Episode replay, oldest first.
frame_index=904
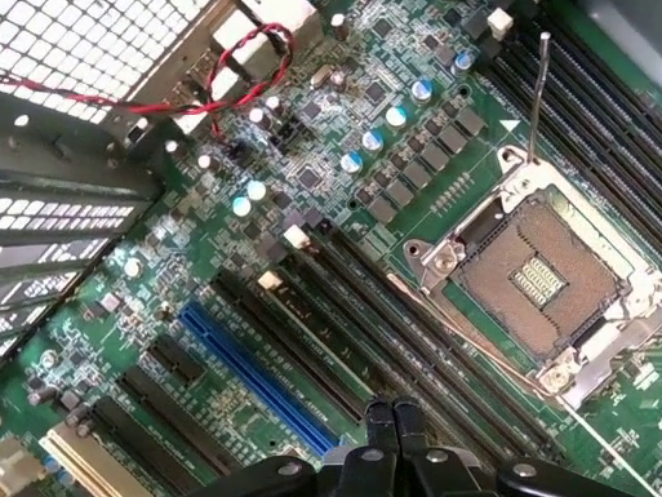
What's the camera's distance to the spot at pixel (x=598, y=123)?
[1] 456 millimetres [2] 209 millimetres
[2]
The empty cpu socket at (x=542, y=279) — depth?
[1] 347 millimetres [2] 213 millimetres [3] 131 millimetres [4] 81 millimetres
[2]
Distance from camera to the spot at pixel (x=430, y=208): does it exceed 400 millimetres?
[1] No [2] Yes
[1]
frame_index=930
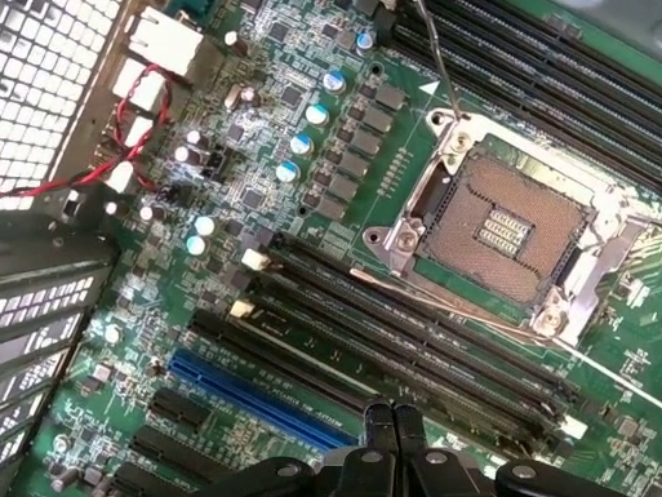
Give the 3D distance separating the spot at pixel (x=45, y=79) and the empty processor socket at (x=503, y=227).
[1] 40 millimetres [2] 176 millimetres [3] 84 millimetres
[2]
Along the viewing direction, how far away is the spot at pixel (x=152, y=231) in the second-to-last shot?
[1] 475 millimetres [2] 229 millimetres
[2]
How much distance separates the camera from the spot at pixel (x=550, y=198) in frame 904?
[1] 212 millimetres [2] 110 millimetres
[1]
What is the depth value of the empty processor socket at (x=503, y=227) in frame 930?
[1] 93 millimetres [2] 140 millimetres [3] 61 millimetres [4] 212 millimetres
[4]
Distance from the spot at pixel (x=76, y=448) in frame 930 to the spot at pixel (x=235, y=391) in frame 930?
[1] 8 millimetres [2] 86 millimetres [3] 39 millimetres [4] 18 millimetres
[2]
